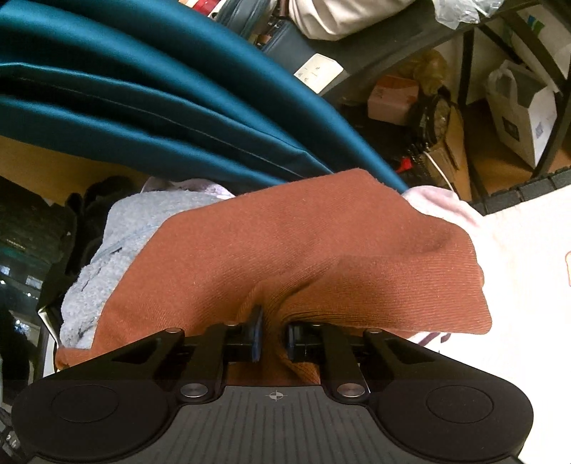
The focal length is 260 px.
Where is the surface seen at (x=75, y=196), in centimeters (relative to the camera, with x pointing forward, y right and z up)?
(30.5, -28.8, 7.2)

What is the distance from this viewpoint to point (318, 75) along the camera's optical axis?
11.70 inches

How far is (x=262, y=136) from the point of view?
228mm

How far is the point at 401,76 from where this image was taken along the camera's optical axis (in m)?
0.607

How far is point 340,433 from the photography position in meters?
0.041

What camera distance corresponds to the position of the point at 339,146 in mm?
276

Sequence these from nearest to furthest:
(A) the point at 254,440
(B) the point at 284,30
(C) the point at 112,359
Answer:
1. (A) the point at 254,440
2. (C) the point at 112,359
3. (B) the point at 284,30

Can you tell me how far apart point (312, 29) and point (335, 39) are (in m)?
0.037

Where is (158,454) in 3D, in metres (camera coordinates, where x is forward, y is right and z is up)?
(0.034, -0.021, -0.038)

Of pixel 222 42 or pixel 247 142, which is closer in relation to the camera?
pixel 222 42

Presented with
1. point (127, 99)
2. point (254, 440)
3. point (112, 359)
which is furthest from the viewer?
point (127, 99)

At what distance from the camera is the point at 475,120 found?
0.677 metres

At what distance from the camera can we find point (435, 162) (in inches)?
21.09

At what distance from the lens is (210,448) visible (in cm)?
3.8

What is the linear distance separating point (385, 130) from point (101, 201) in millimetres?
648

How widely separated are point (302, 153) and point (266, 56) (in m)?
0.103

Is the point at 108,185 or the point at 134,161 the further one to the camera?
the point at 108,185

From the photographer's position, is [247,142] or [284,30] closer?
[247,142]

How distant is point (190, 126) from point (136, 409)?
212 mm

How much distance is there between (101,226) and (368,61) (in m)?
0.405

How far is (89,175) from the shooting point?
321mm

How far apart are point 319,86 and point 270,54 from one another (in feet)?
0.306

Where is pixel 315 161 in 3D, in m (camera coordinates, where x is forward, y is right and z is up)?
(0.266, 0.044, 0.087)
